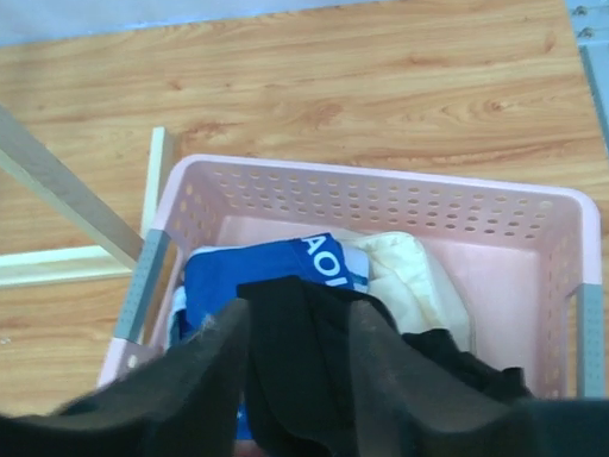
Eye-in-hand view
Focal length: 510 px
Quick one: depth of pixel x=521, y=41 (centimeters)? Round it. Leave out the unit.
49
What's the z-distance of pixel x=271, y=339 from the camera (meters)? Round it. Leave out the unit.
0.29
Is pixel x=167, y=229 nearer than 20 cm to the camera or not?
no
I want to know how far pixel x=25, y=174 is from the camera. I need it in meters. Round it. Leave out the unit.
0.29
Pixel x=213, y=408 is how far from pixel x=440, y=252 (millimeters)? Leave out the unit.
335
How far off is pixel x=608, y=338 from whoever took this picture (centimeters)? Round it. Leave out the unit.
36
